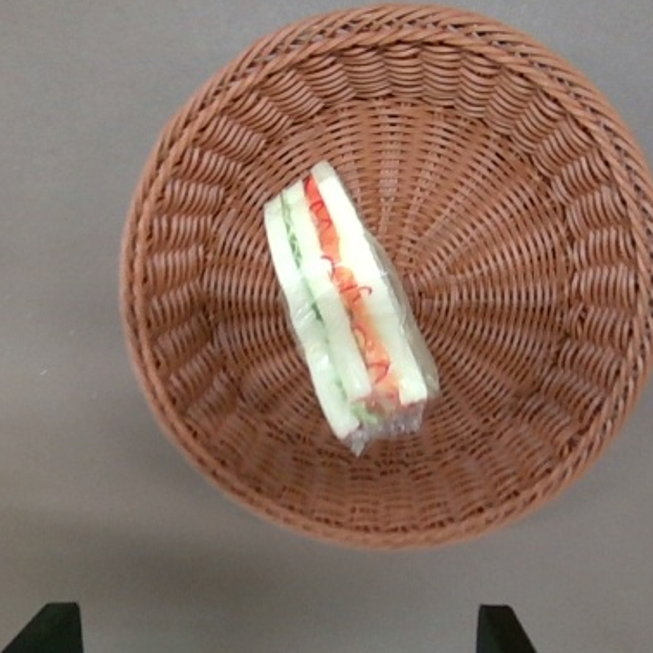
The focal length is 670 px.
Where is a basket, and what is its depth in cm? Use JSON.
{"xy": [538, 199], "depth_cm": 37.6}
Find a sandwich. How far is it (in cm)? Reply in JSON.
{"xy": [348, 306], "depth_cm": 31.4}
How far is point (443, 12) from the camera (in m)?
0.309
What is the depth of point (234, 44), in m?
0.373
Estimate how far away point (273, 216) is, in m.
0.357
